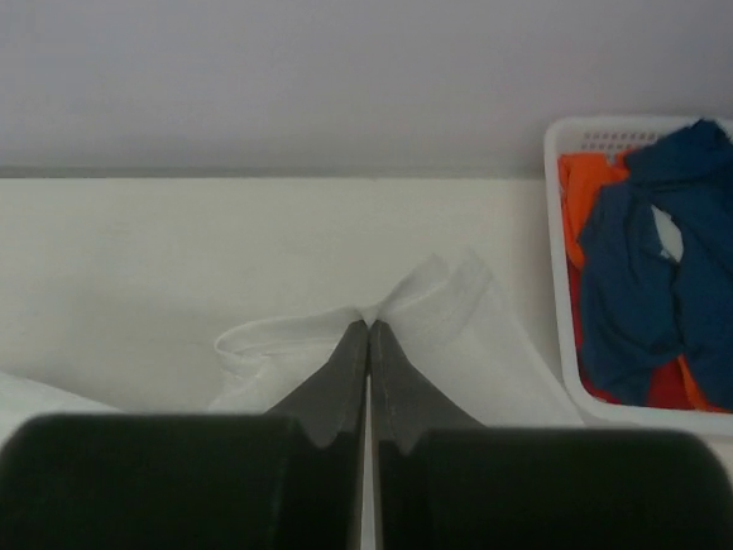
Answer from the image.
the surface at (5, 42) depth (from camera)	596 mm.
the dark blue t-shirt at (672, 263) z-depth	477 mm.
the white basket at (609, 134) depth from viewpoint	599 mm.
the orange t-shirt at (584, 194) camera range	538 mm.
